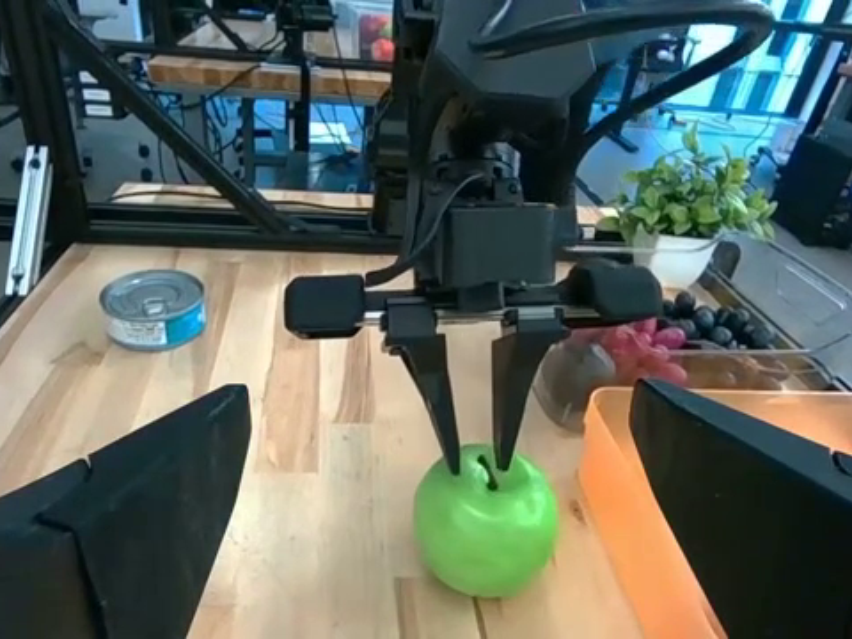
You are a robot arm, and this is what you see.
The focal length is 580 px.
The estimated width of the green apple at pixel [487, 517] is 0.08 m.
Of the green apple at pixel [487, 517] and the can, the one with the larger depth is the can.
